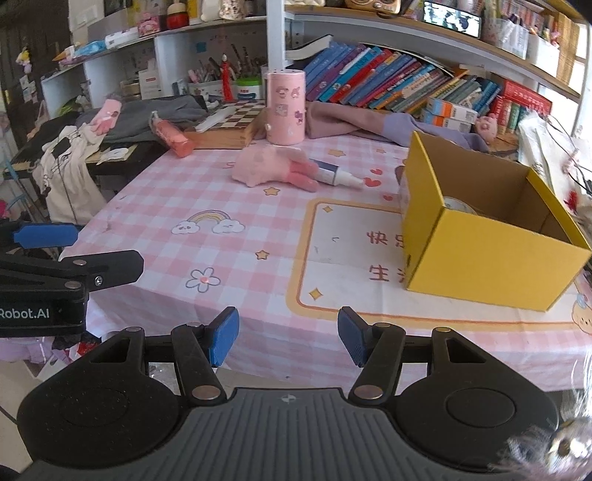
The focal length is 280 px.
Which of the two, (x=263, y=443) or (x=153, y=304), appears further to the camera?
(x=153, y=304)

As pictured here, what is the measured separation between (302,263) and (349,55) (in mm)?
624

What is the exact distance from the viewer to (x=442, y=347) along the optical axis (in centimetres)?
7.2

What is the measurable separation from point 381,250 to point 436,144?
0.631 feet

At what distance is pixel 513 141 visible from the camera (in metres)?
0.529

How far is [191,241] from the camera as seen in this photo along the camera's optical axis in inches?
13.67

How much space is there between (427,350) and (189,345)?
76mm

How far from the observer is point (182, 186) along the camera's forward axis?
1.478 feet

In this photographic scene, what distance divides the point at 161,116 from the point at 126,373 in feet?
2.169

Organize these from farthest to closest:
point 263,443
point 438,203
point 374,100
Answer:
point 374,100 > point 438,203 > point 263,443

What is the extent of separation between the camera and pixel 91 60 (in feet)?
2.261

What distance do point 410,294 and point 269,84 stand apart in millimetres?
457

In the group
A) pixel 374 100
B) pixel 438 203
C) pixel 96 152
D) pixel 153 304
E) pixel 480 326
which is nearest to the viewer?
pixel 438 203

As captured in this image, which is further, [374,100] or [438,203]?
[374,100]

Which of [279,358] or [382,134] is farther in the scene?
[382,134]

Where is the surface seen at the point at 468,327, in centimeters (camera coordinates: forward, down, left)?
(24.9, 8.9, -20.0)

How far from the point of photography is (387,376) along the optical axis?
0.205ft

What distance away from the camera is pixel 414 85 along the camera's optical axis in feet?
1.992

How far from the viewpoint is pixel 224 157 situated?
0.527 m

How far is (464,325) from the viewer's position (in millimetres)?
252

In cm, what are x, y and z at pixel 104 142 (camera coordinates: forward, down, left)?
(59.5, -28.4, 49.9)

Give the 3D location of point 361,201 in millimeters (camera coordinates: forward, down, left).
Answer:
(413, -70, -115)

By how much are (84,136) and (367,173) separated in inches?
30.11
